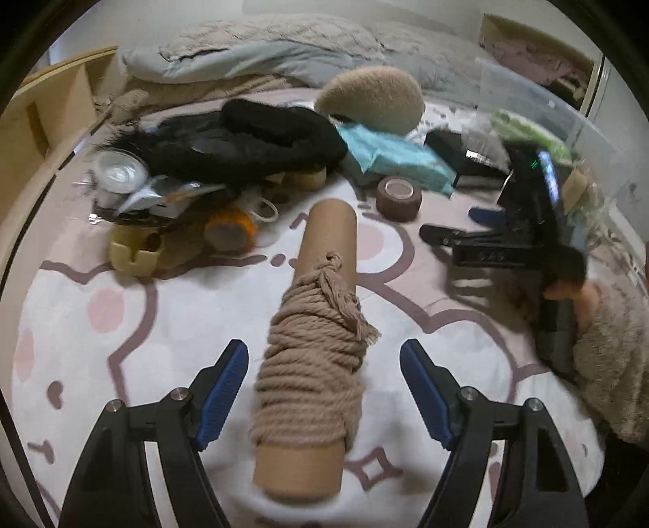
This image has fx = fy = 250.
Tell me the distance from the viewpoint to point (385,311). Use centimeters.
About 17.7 centimeters.
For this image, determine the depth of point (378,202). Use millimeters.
Approximately 239 millimeters.
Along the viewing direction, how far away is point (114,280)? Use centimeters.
It's roughly 16.4 centimeters from the lens.
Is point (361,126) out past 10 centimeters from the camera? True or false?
true
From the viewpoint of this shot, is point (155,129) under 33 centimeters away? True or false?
true
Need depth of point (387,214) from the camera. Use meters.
Its depth is about 0.238 meters.
